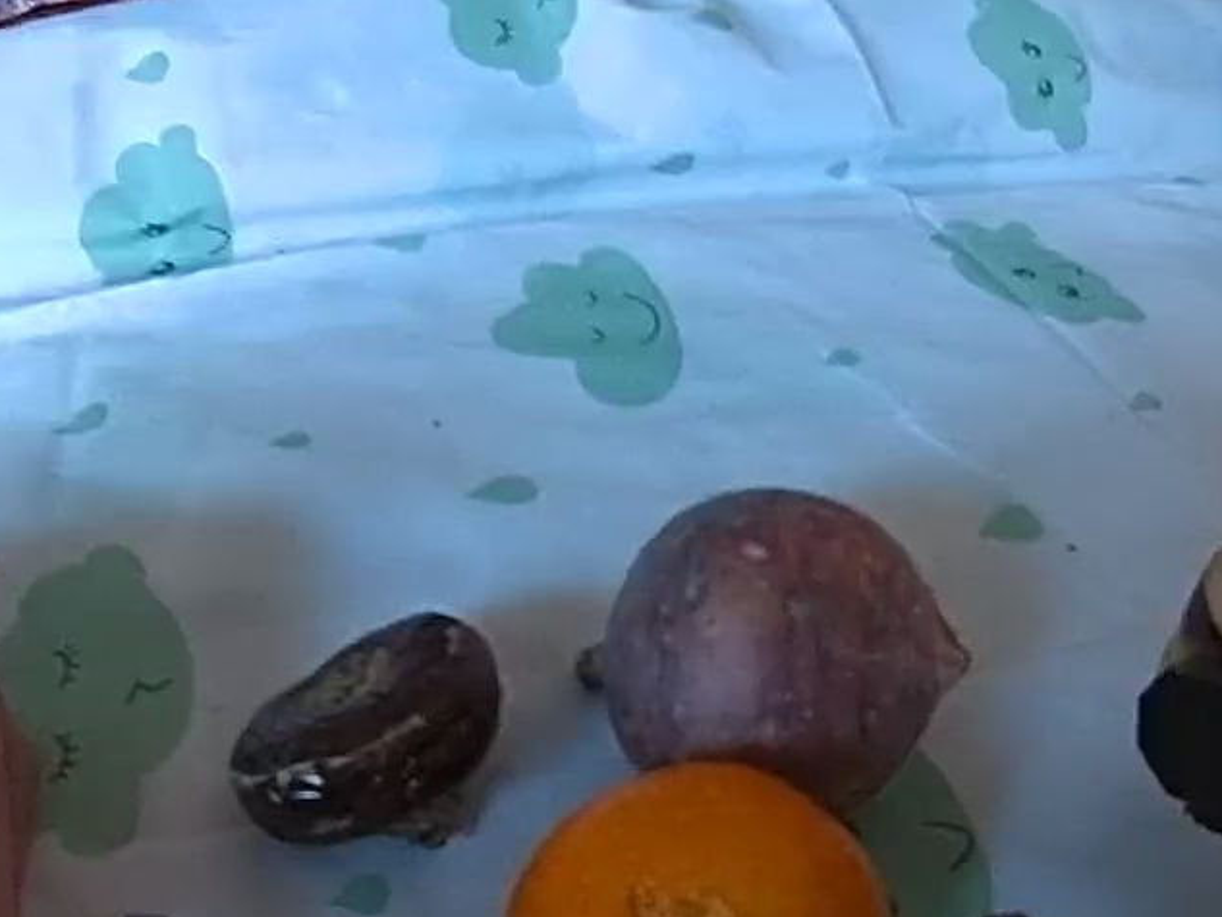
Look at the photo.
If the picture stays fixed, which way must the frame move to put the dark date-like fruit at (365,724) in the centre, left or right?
left
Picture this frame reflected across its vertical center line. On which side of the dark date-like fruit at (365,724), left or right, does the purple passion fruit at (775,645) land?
left
